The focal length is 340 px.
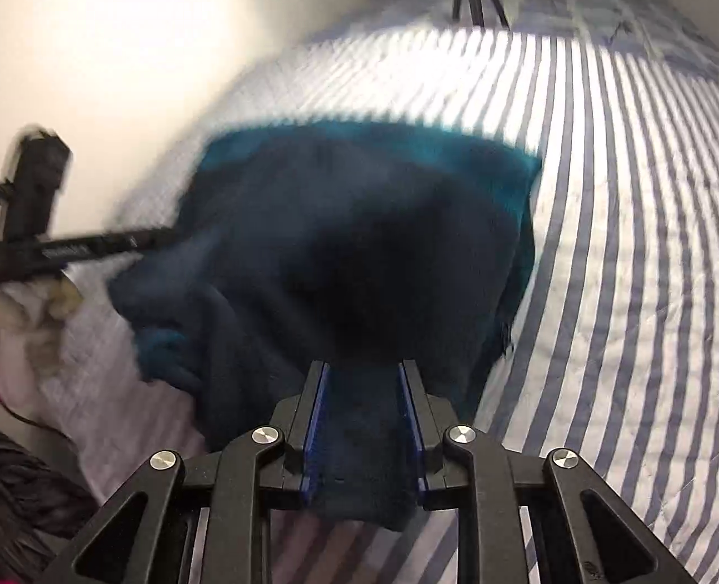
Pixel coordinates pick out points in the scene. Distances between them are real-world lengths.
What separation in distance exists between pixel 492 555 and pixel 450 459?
0.098ft

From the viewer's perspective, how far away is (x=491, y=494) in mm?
56

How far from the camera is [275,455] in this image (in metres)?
0.073

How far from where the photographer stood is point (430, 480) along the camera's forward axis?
2.65 inches

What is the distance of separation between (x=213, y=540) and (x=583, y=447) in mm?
173

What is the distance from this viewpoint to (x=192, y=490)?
61mm

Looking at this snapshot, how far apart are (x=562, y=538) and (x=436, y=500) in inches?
1.18

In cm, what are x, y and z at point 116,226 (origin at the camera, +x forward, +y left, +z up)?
(42.8, 37.4, 10.0)

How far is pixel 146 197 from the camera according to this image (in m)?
0.435

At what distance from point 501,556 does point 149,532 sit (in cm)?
6.4

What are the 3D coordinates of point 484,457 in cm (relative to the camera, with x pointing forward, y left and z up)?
(6.7, -2.8, -3.7)

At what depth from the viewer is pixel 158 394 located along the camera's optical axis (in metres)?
0.249

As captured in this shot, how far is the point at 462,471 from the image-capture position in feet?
0.223

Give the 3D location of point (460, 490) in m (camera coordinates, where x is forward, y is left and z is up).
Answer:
(0.064, -0.022, -0.043)

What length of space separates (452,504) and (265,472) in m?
0.043

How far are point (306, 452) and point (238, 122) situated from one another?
1.671ft

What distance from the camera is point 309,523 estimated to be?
0.560 feet

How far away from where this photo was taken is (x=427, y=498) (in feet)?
0.215
